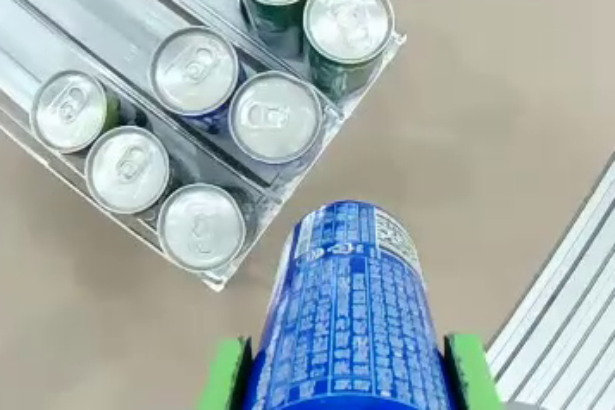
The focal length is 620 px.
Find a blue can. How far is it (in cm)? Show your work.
Pixel: (197, 73)
Edge pixels: (177, 114), (217, 32)
Apparent span = √((217 − 177)² + (114 − 32)²) = 91 px
Real span ≈ 5.2 cm
Distance = focal length × real span / apparent span = 620 × 5.2 / 91 = 35.4 cm
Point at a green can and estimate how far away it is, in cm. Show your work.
Pixel: (350, 14)
Edge pixels: (305, 38), (391, 38)
Apparent span = 391 − 305 = 86 px
Real span ≈ 4.9 cm
Distance = focal length × real span / apparent span = 620 × 4.9 / 86 = 35.3 cm
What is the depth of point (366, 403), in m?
0.104
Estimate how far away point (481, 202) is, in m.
0.492
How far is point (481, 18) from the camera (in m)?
0.498
